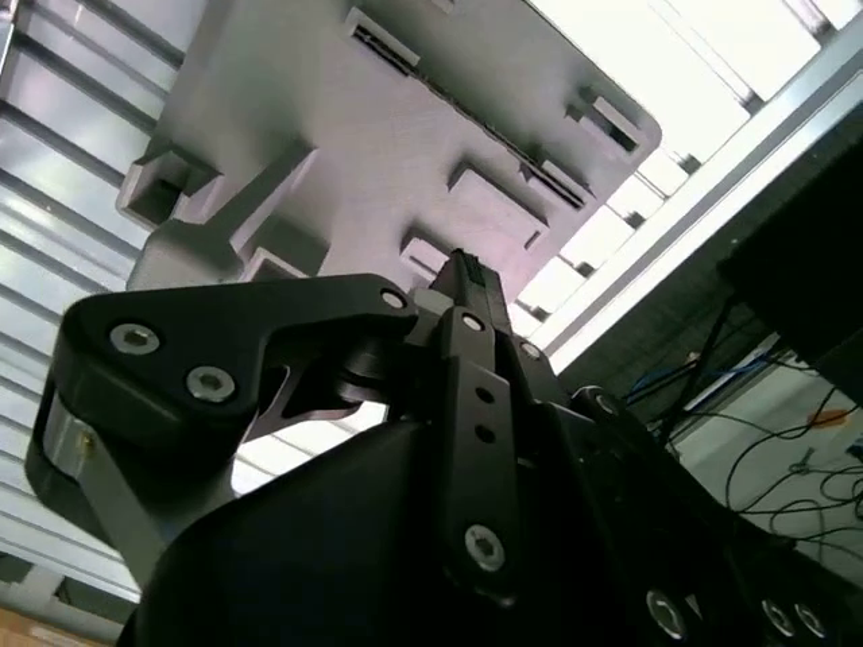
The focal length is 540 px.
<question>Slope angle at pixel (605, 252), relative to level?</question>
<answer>0°.</answer>
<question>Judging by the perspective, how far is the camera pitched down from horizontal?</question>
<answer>58°.</answer>
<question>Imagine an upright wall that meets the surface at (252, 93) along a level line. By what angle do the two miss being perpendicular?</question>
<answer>1°.</answer>
